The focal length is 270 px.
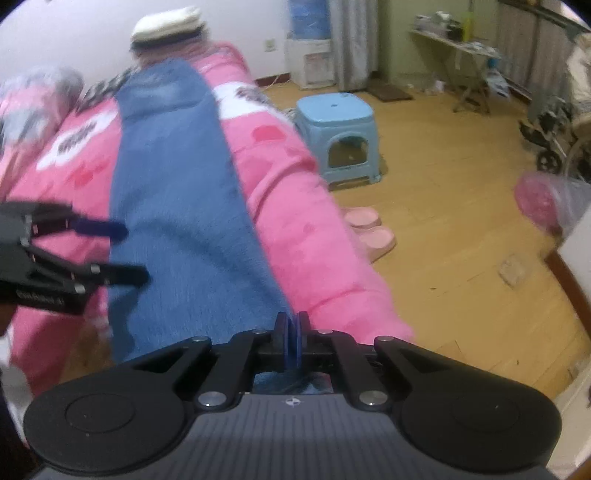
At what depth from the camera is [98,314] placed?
0.213 meters

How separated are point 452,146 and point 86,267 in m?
1.515

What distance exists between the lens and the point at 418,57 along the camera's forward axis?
4.543 ft

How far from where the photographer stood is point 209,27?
125.6cm

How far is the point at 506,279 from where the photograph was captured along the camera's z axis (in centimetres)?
71.6

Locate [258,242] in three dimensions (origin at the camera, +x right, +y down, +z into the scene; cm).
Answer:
(-2.8, -0.9, 22.5)

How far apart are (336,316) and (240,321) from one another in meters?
0.070

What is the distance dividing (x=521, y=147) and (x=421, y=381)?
1944 millimetres

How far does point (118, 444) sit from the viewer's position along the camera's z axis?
0.035 metres

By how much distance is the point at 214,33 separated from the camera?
130.0 cm

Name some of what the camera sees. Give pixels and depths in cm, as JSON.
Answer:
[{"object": "light blue stool", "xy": [338, 122], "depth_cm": 83.0}, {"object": "blue towel", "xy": [173, 177], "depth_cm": 29.4}, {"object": "pink blanket", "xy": [295, 229], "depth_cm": 25.3}]

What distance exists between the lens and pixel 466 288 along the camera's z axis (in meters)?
0.719

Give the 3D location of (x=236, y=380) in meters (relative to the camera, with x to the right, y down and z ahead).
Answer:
(-0.015, 0.033, 0.065)

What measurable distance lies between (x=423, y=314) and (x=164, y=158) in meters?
0.707

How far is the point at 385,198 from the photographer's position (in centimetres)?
96.8

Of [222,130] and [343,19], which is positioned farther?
[343,19]

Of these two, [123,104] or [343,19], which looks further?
[343,19]
